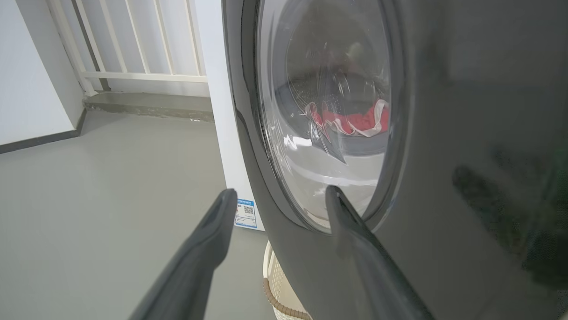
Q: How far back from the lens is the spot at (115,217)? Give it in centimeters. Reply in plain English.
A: Relative to the camera, the spot at (115,217) sits at a depth of 71.2 centimeters.
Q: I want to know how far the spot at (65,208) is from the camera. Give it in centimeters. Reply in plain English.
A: The distance between the lens and the spot at (65,208) is 73.9 centimeters.
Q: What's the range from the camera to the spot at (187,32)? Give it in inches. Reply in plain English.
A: The spot at (187,32) has a depth from the camera of 38.6 inches.
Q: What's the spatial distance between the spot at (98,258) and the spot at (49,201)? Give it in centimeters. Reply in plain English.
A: The direct distance between the spot at (98,258) and the spot at (49,201) works out to 38.6 centimeters.
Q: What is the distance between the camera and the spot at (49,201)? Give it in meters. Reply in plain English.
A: Relative to the camera, the spot at (49,201) sits at a depth of 0.766 meters.
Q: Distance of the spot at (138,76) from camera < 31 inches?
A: No
